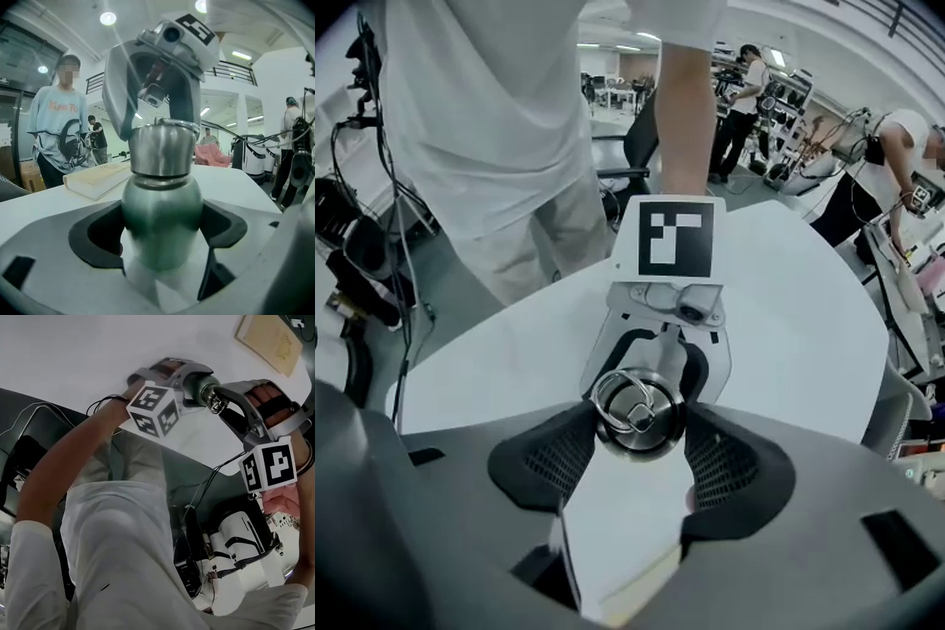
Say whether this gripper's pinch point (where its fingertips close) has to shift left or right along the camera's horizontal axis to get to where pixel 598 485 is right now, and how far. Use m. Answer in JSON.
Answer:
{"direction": "left", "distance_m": 0.036}

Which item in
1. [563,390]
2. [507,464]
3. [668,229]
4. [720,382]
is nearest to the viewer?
[507,464]

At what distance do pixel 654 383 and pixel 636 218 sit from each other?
10.4 cm

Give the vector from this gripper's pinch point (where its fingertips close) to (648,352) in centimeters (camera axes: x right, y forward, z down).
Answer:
(2.6, 13.8, -0.2)

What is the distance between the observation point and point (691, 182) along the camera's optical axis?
18.0cm

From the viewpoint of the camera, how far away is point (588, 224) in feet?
1.485

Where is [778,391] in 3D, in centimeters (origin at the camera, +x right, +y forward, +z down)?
(22.0, 22.0, 11.6)

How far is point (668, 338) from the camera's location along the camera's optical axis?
253mm

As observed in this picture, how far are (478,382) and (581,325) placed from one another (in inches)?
6.62

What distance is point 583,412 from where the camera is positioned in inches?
3.26

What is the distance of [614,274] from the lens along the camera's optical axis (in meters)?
0.127

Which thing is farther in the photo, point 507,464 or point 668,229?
point 668,229

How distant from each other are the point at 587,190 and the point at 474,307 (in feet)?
4.070

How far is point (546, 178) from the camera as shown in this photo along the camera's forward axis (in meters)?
0.298

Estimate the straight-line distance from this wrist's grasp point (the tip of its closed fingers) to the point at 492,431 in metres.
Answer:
0.073

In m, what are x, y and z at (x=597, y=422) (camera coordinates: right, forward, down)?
(-0.020, 0.103, 0.065)

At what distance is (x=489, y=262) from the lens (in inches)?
13.77

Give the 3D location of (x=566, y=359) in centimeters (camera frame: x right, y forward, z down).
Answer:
(-8.3, 23.3, 5.7)

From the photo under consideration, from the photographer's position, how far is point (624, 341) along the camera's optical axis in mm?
165

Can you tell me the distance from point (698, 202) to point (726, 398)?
0.232 m

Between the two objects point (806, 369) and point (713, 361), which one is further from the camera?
point (806, 369)

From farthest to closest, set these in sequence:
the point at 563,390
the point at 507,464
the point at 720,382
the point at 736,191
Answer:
the point at 736,191
the point at 563,390
the point at 720,382
the point at 507,464

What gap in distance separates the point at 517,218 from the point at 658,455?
43.2cm

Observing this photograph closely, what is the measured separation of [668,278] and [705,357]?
7.4cm

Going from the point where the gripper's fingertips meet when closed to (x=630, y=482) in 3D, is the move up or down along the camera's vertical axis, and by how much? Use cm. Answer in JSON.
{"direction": "down", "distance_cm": 14.4}

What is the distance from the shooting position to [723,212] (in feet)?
0.335

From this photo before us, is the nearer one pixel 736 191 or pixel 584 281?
pixel 584 281
